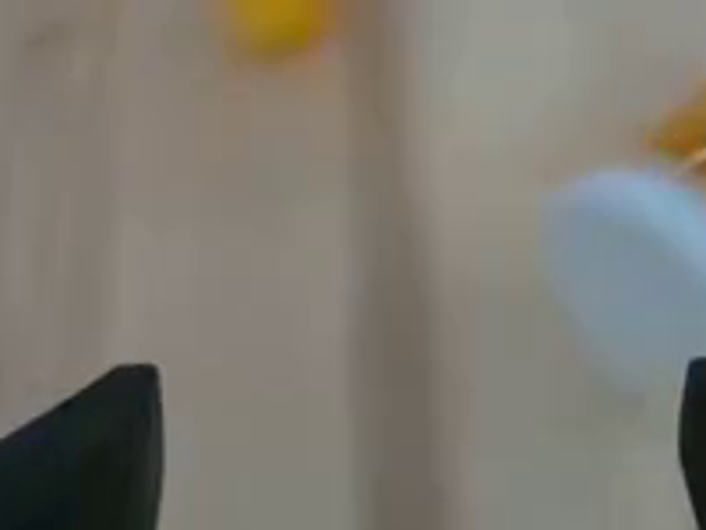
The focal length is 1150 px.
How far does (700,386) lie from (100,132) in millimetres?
136

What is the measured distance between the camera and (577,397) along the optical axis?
0.206 m

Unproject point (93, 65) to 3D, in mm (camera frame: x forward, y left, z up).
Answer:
(214, 50, 38)

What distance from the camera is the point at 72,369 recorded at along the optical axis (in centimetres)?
19.6

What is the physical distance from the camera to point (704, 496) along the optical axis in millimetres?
104

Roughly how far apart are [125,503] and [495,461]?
11.9cm

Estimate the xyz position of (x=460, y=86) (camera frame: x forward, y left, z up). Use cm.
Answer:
(22.3, -2.1, 3.5)

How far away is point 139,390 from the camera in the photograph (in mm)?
98

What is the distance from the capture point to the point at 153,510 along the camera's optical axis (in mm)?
100

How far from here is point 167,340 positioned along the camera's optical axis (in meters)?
0.200

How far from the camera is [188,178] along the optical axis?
0.688ft

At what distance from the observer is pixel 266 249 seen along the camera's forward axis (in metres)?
0.207

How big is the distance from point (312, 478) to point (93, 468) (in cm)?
11.6

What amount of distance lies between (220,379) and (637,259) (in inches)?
2.88

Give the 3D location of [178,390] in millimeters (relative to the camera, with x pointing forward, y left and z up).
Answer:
(197, 30, -21)

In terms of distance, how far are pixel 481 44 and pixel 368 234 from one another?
0.155 feet

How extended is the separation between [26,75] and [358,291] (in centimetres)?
7.4

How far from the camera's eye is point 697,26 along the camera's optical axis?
235mm
